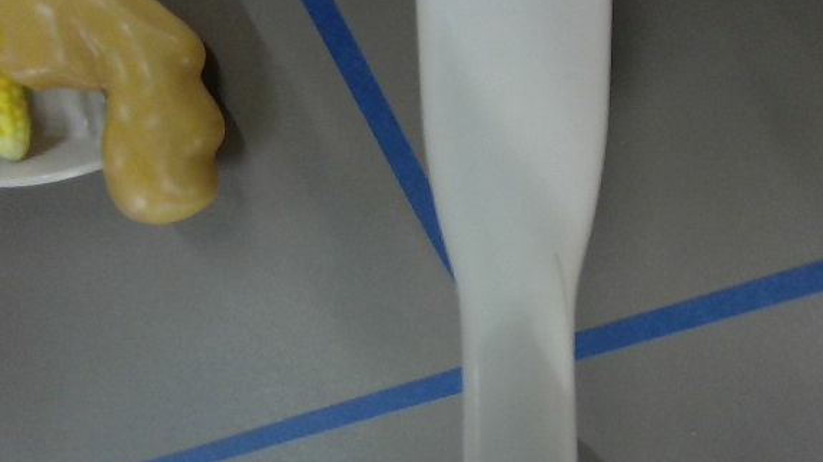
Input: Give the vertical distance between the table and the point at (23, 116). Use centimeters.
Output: 2.3
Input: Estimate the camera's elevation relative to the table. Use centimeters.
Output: 19.5
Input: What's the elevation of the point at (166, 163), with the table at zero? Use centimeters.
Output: 2.7
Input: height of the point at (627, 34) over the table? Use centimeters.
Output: 0.0
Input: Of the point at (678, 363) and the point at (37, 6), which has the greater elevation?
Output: point at (37, 6)
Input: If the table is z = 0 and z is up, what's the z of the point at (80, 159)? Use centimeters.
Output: 1.9
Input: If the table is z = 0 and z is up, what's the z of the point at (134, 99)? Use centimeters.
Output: 2.6
